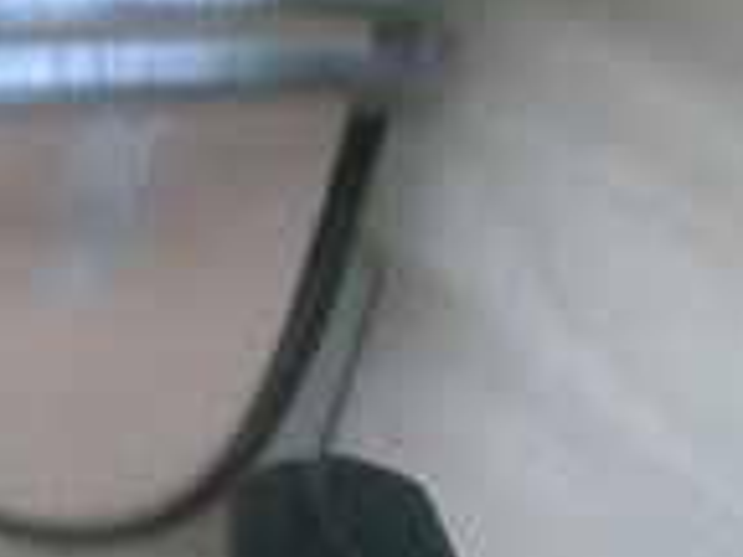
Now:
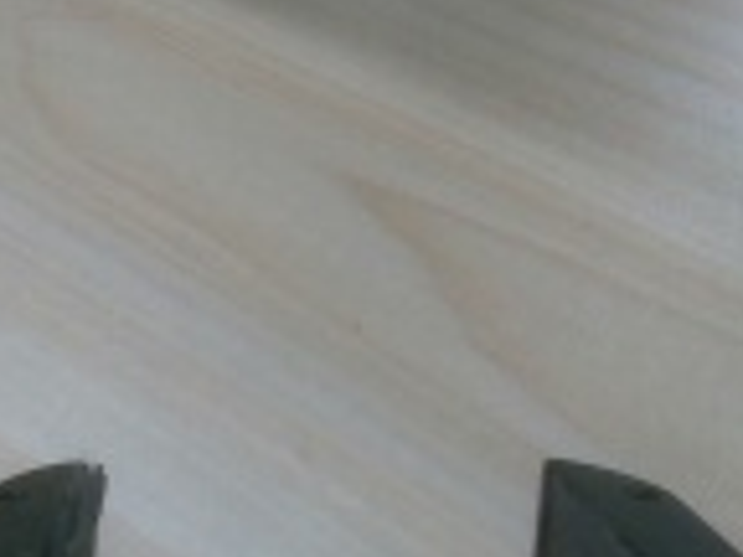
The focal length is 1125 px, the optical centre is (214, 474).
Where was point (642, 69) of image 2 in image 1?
out of view
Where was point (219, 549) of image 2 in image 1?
hidden
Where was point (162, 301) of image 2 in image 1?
hidden
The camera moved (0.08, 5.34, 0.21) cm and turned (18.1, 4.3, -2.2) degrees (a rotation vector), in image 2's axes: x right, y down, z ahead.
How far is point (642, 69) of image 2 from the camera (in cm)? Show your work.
In image 1: out of view, so can't triangulate
Estimated depth ≈ 19.0 cm
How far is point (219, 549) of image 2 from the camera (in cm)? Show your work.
In image 1: hidden, so can't triangulate
Estimated depth ≈ 15.9 cm
